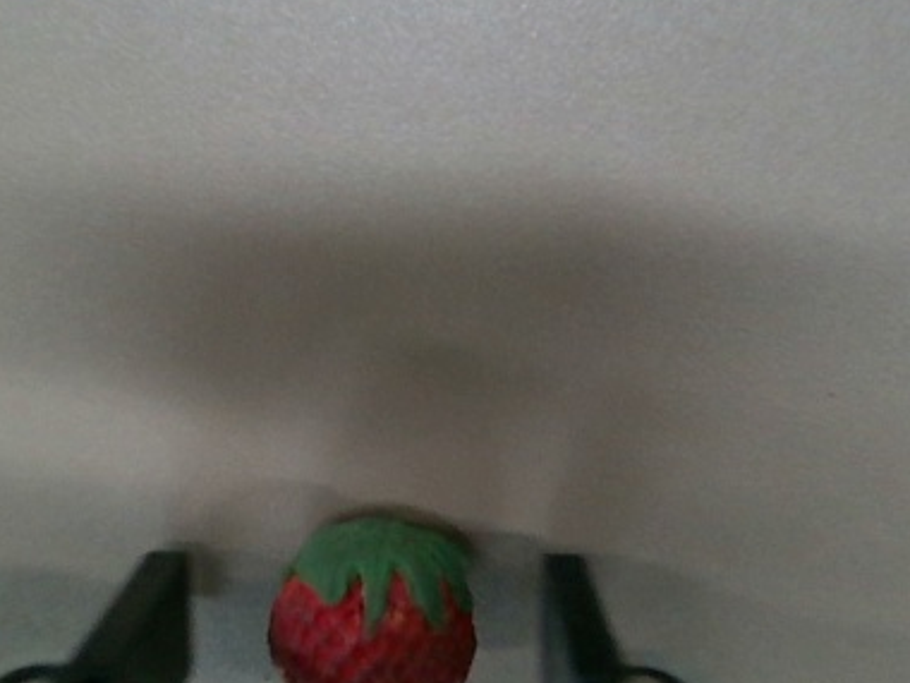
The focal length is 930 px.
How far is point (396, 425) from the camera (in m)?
0.148
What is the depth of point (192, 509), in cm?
15.1
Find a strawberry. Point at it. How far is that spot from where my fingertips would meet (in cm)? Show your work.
Where the fingertips would meet: at (363, 598), depth ~ 16.4 cm
Strawberry: at (374, 643), depth ~ 13.2 cm
Forward = object depth - fingertip depth = 13.2 - 16.4 = -3.2 cm
Right of the fingertips ~ 0.4 cm
Down from the fingertips ~ -0.6 cm
Total distance = sqrt(forward**2 + right**2 + down**2) = sqrt((-3.2)**2 + 0.4**2 + (-0.6)**2) = 3.3 cm
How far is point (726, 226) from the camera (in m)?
0.140
